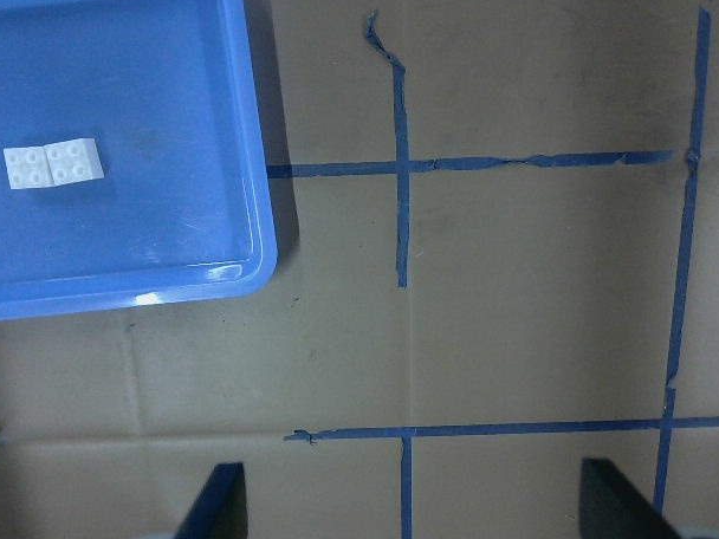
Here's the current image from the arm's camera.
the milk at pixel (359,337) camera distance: no milk in view
the blocks at pixel (53,164) z distance from camera: 439 mm
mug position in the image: no mug in view
